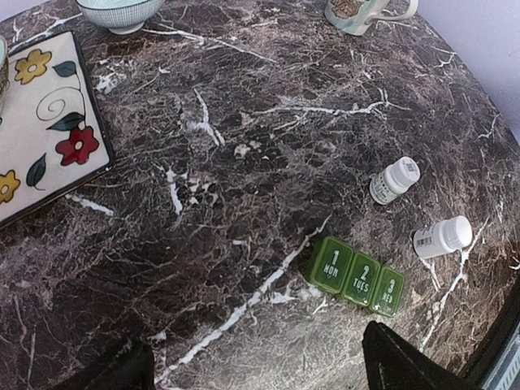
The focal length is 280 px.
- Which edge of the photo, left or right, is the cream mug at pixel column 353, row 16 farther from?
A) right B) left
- B)
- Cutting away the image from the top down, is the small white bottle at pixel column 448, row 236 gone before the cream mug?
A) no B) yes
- A)
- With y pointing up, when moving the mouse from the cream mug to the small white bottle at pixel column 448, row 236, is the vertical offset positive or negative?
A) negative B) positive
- A)
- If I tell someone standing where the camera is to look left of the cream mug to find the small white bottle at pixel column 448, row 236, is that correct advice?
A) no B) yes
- A)
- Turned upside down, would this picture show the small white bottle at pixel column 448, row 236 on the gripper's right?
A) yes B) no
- B)
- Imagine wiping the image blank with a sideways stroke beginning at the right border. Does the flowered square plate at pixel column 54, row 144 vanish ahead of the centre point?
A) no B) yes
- A)
